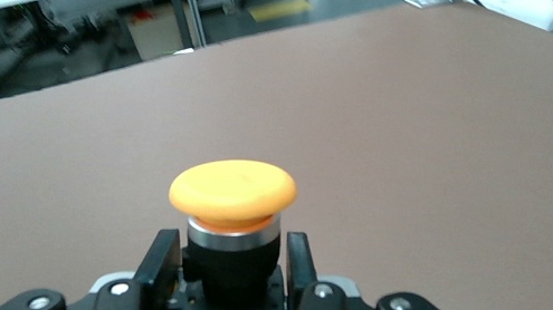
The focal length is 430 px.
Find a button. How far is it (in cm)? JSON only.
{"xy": [234, 191], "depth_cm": 12.3}
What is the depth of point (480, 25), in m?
0.529
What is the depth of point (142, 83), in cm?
55.0
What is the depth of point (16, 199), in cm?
37.4
